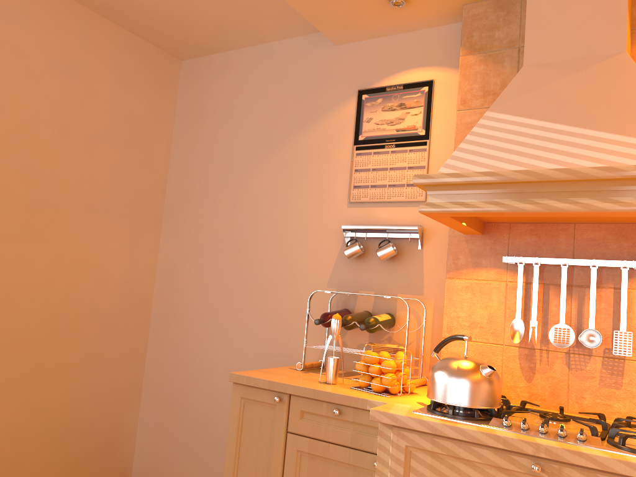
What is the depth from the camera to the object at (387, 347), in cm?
245.4
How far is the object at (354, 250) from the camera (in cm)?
272.9
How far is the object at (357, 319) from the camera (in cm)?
255.9
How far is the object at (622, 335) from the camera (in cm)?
196.7
